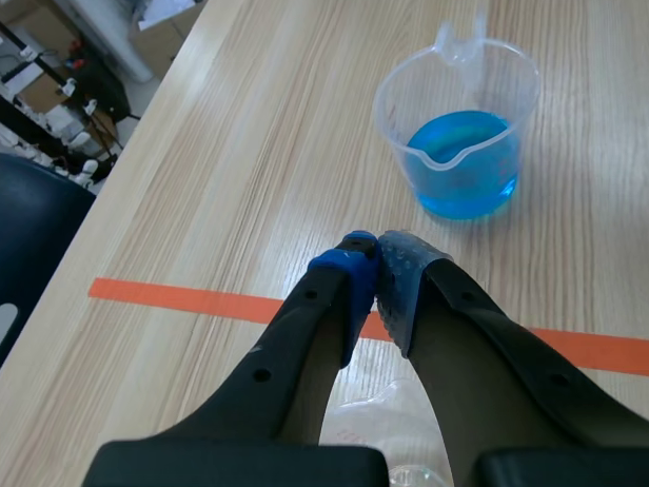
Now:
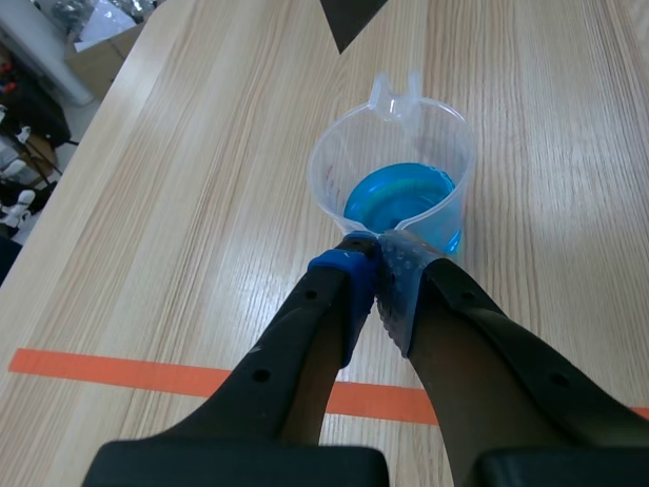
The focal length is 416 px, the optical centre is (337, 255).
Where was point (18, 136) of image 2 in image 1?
[85, 108]
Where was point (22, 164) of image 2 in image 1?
[87, 137]
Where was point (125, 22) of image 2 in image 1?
[186, 2]
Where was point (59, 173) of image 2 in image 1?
[120, 146]
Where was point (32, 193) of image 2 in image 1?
[95, 163]
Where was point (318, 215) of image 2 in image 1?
[375, 164]
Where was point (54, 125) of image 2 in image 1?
[116, 100]
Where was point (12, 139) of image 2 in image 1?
[79, 112]
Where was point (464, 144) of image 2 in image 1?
[527, 83]
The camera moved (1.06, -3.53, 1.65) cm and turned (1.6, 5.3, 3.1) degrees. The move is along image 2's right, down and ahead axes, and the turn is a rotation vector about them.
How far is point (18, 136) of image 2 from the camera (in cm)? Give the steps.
Same point in image 1: (85, 108)
Lens distortion: small
Without the rotation = (85, 108) rotated by (-1.6, -5.3, -3.1) degrees = (24, 128)
Shift in y = 128 − 136 = -8 px, too small to triangulate
Depth ≈ 165.0 cm
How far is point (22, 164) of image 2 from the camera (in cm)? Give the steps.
Same point in image 1: (87, 137)
Lens distortion: small
Without the rotation = (87, 137) rotated by (-1.6, -5.3, -3.1) degrees = (27, 158)
Shift in y = 158 − 164 = -6 px, too small to triangulate
Depth ≈ 165.5 cm
